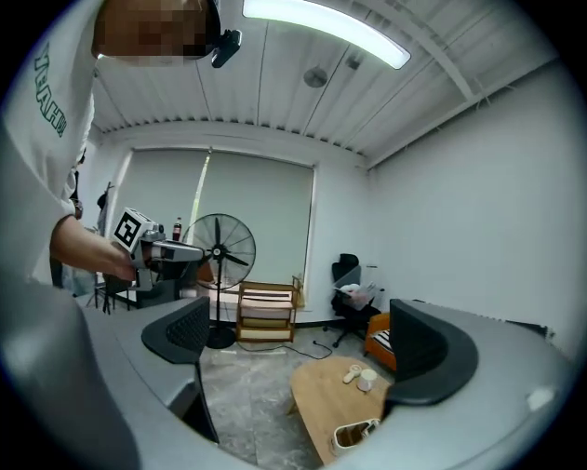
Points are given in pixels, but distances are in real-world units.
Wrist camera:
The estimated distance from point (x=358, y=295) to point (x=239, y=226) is 1.53 m.
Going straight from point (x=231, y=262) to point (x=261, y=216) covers 0.84 m.
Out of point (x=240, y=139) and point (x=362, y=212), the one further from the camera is point (x=362, y=212).
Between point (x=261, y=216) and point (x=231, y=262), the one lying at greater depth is point (x=261, y=216).
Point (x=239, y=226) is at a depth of 1.41 m.
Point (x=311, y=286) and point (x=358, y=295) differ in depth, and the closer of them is point (x=358, y=295).
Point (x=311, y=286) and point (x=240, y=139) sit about 2.39 m from each other.
